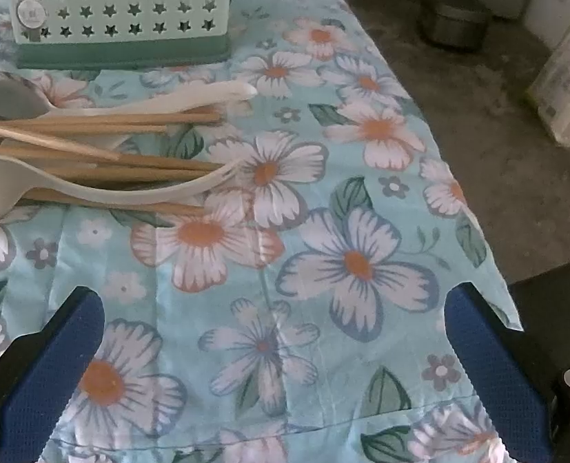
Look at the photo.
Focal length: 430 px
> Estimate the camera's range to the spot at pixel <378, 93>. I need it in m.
Approximately 0.298 m.
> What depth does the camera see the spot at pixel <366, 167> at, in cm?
Approximately 24.4 cm.
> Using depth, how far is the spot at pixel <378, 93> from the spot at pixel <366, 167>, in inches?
Approximately 3.4 in.
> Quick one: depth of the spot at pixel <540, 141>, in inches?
Approximately 46.1 in.
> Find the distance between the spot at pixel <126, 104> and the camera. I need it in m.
Approximately 0.256 m.
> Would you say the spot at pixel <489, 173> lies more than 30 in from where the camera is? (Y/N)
Y.
